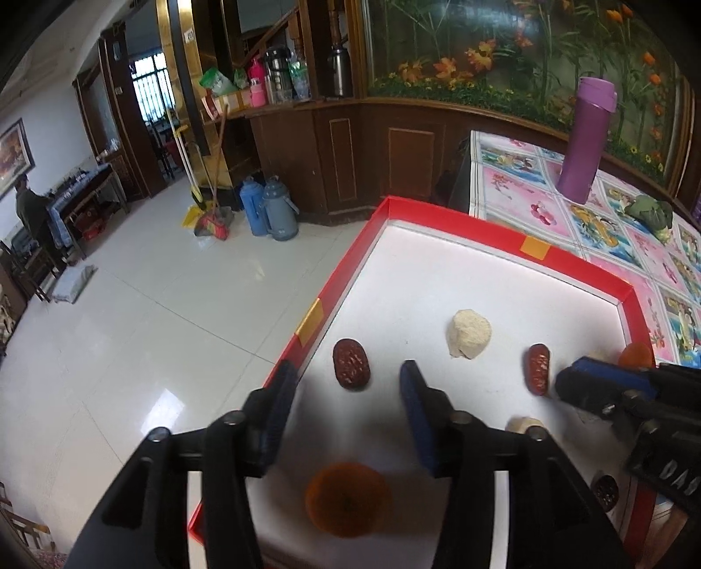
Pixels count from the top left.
How far from the camera would you say the red-rimmed tray at pixel <467, 227> is (inches)?
7.7 inches

Do you know how wide the red date at pixel <351, 363> is (inches)?
0.7 inches

Seen from the camera, which is farther off, the mandarin at pixel <348, 499> or the pale puffed cake at pixel <469, 335>?
the pale puffed cake

What would a ruler say the red date at pixel <351, 363> is, lengthwise (inches)?
1.1 inches

